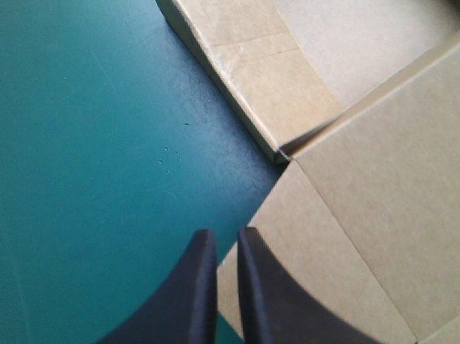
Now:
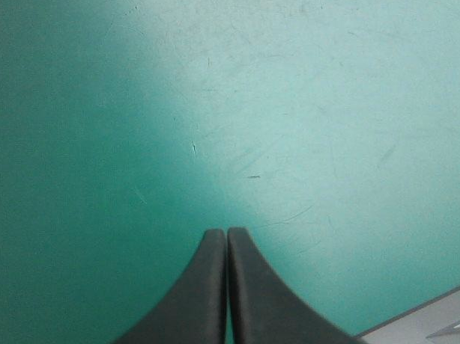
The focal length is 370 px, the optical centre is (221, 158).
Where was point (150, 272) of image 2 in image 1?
out of view
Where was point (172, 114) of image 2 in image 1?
hidden
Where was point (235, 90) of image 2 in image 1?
hidden
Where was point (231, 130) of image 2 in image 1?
hidden
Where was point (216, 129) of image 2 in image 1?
hidden
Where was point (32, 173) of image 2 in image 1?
[92, 334]
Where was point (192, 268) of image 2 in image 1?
on the gripper
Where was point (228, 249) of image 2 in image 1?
on the gripper
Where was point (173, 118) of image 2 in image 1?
hidden
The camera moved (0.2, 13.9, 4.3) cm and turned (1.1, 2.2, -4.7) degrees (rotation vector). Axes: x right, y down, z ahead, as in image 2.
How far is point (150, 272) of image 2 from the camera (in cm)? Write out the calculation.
Same point in image 1: out of view, so can't triangulate
Depth by eye ~ 26.1 cm
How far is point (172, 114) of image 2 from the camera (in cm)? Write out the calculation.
Same point in image 1: hidden, so can't triangulate
Depth by eye ~ 27.9 cm
